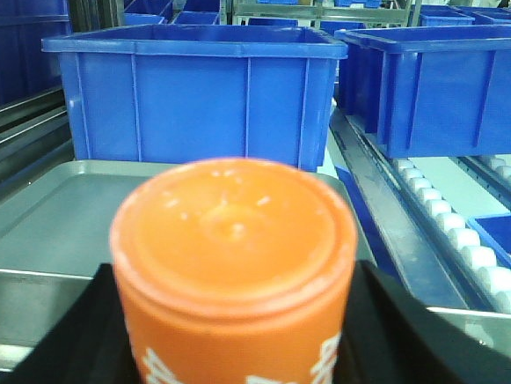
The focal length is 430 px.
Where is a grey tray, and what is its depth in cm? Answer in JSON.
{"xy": [37, 214], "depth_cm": 46.2}
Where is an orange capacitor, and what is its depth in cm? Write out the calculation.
Pixel: (234, 240)
Edges: (114, 278), (351, 278)
Apparent size = 351 - 114 = 237 px
Actual size ~ 4.1 cm
Depth = focal length * actual size / apparent size = 430 * 4.1 / 237 = 7.4 cm
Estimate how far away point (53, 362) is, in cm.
7.5
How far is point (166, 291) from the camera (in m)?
0.067
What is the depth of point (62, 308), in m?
0.323
